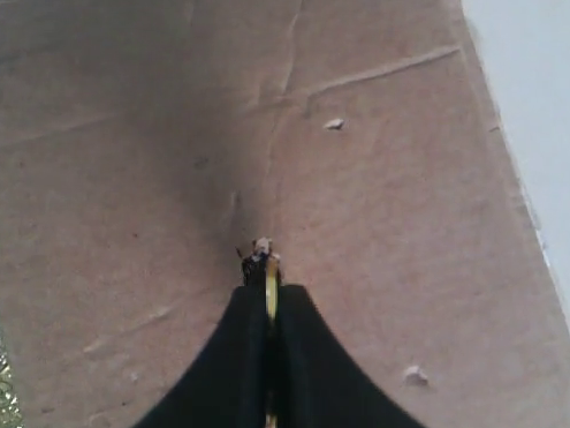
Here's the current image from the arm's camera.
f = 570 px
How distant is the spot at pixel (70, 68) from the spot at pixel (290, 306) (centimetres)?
9.6 cm

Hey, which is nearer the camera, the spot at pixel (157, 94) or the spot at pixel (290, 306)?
the spot at pixel (290, 306)

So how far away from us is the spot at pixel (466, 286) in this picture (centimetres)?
15.8 cm

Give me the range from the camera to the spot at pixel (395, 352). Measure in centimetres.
15.6 cm

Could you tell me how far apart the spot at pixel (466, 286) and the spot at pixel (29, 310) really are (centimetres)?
11.7 cm

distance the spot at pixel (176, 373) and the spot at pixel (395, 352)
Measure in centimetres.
5.8 cm

